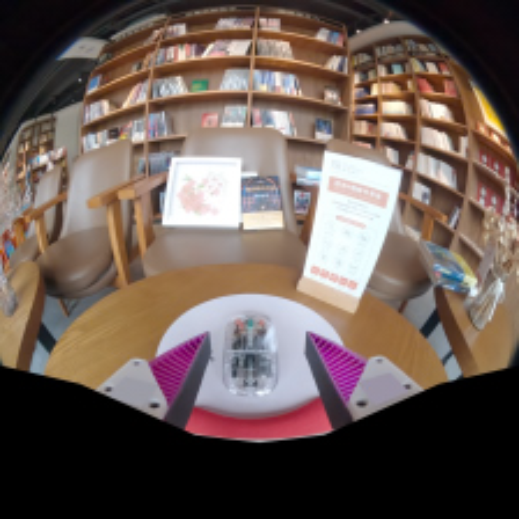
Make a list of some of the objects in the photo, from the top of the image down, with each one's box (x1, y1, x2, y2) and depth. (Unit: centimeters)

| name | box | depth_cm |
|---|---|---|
| dark blue book | [315, 118, 334, 139] | 153.3 |
| brown leather chair | [120, 127, 306, 276] | 78.4 |
| brown leather chair | [327, 139, 447, 306] | 55.9 |
| white menu sign | [299, 151, 401, 313] | 22.7 |
| white framed picture | [162, 158, 241, 227] | 73.4 |
| dark blue book | [241, 176, 283, 229] | 75.9 |
| white round tray | [155, 294, 343, 419] | 27.2 |
| clear plastic container | [222, 313, 278, 396] | 18.3 |

